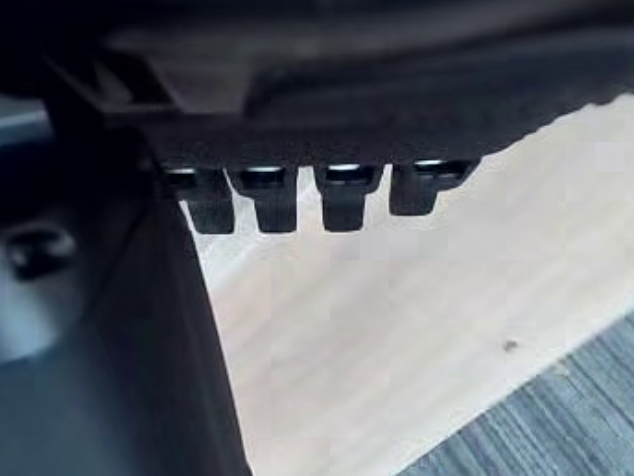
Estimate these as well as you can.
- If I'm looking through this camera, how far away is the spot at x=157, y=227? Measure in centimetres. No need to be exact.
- I'd say 6 cm.
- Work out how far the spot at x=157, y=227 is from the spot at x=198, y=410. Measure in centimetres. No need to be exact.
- Approximately 2 cm.
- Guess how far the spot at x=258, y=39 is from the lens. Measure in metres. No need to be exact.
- Around 0.05 m.
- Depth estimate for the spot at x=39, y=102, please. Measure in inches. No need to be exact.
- 2 in, roughly.
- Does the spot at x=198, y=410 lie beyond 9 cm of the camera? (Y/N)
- N.
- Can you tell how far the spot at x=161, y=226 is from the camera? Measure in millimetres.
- Estimated at 62 mm.
